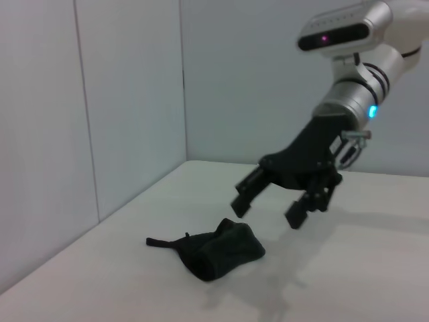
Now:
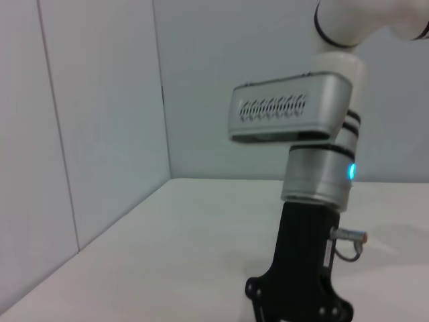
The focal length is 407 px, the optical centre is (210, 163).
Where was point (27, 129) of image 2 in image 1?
[58, 104]
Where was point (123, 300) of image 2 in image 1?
[141, 269]
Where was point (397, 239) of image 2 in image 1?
[405, 229]
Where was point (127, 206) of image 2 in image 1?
[145, 184]
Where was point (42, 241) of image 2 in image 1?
[67, 210]
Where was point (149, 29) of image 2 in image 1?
[174, 12]
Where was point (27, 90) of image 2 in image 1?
[58, 67]
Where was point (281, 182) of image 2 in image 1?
hidden
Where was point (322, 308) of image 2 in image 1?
moved
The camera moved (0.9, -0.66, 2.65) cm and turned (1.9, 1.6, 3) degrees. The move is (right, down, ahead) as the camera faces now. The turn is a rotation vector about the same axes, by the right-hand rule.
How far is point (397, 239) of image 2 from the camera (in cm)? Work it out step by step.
Match in image 1: (405, 229)
Lens distortion: small
Without the rotation = (405, 229) rotated by (-1.9, -1.6, -3) degrees = (396, 232)
Parallax in y = 232 − 239 = -7 px, too small to triangulate
Depth ≈ 63.1 cm
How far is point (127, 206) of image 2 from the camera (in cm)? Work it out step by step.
Match in image 1: (145, 184)
Lens distortion: small
Without the rotation = (145, 184) rotated by (-1.9, -1.6, -3) degrees = (135, 201)
Parallax in x = 135 − 127 = 8 px, too small to triangulate
Depth ≈ 80.3 cm
